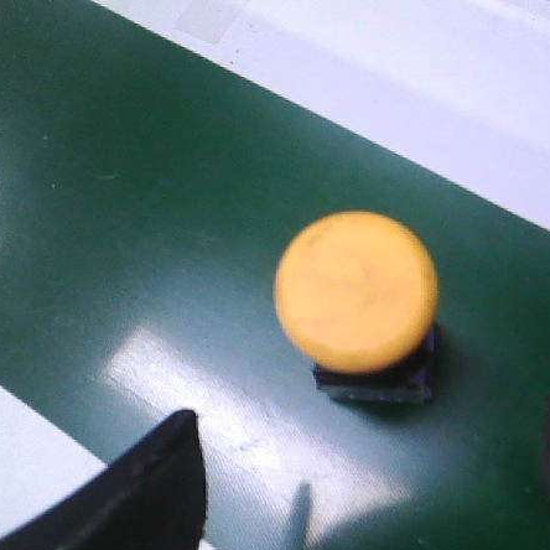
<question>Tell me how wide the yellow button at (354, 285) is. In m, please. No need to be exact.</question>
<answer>0.04</answer>
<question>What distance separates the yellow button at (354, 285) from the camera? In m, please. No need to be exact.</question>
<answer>0.15</answer>
